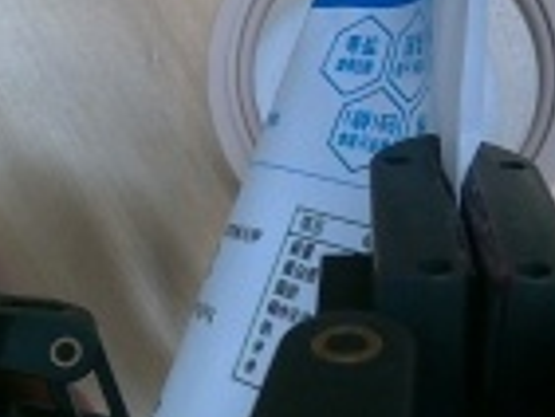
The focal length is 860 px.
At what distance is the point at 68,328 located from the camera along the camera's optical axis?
139 mm

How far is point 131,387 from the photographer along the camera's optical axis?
0.892 feet

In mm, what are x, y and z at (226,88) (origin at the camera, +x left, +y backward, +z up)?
(10, -176, 24)

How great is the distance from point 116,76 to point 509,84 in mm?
135

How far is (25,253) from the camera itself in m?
0.27

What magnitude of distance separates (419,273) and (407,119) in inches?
2.09

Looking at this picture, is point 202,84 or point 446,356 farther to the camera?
point 202,84

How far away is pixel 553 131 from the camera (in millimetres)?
173

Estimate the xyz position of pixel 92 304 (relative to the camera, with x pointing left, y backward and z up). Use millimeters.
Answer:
(56, -273, -29)

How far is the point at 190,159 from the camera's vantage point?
0.884 ft

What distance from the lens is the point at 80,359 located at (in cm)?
14.2

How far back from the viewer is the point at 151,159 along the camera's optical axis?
27.0cm

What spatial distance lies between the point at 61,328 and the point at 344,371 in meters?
0.08

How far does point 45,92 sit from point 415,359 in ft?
0.73

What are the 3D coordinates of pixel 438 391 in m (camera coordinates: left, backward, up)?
(-0.016, -0.081, -0.017)

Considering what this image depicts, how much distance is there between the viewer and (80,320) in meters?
0.14

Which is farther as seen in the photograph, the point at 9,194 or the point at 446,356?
the point at 9,194

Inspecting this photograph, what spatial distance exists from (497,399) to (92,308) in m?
0.21

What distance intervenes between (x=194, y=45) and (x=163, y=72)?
13mm

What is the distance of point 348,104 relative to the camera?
13.6 centimetres
